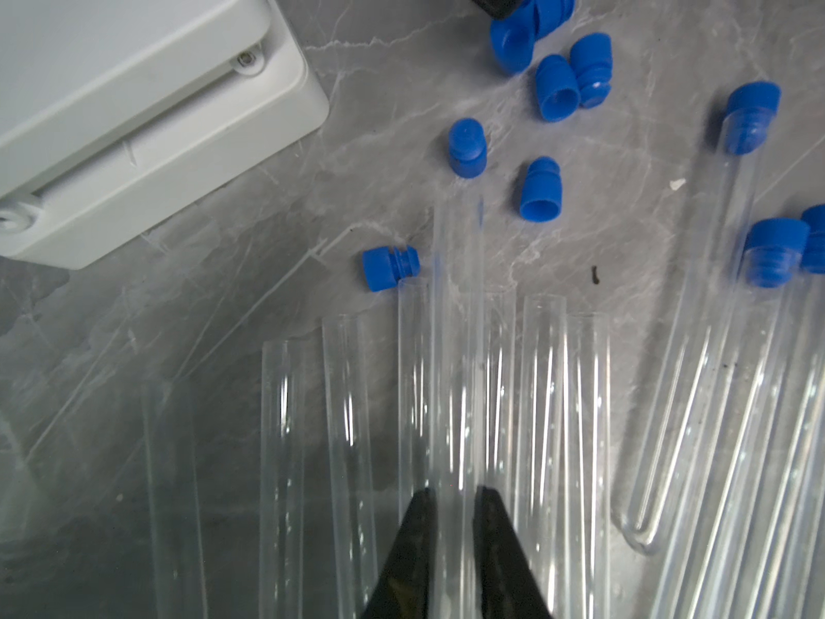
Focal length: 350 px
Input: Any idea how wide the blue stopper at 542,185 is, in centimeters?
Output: approx. 1.5 cm
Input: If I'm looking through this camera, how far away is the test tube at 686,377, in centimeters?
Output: approx. 12.8 cm
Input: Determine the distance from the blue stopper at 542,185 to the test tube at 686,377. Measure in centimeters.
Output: approx. 8.5 cm
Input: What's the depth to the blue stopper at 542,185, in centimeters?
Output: approx. 12.7 cm
